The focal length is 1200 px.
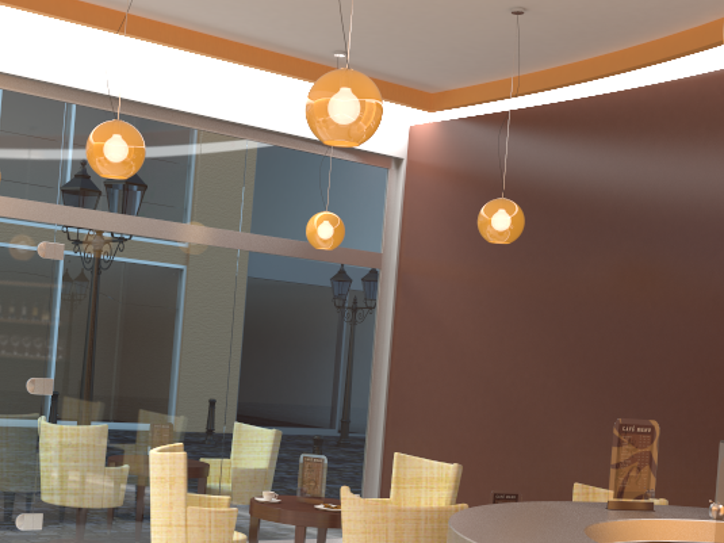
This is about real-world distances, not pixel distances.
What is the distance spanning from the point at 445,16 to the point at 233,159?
2.38m

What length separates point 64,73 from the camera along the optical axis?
8706 millimetres

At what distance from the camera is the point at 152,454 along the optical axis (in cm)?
760

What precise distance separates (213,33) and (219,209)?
1.45m

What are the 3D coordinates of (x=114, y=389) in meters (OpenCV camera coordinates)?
(-1.89, 0.90, 9.03)

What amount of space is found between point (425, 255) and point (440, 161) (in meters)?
0.81

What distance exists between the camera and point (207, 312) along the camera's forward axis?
378 inches

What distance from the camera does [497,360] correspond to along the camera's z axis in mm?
9765

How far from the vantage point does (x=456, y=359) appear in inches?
399

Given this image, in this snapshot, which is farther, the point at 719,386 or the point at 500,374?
the point at 500,374

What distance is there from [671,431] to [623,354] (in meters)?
0.72

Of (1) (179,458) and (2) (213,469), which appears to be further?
(2) (213,469)

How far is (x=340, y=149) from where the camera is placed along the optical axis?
10.5m

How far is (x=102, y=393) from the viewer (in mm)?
8966

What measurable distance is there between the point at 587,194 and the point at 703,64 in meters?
1.26

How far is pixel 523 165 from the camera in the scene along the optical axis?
9.79 metres

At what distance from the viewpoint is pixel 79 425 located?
348 inches

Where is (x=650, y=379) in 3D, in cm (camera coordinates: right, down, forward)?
(200, 76, 850)

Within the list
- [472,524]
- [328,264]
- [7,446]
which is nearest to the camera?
[472,524]

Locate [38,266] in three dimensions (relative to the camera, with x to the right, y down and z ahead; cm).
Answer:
(-236, -4, 864)

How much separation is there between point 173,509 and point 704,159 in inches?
167

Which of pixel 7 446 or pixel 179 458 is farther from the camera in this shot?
pixel 7 446

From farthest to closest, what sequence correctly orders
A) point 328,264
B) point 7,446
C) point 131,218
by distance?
point 328,264 > point 131,218 > point 7,446
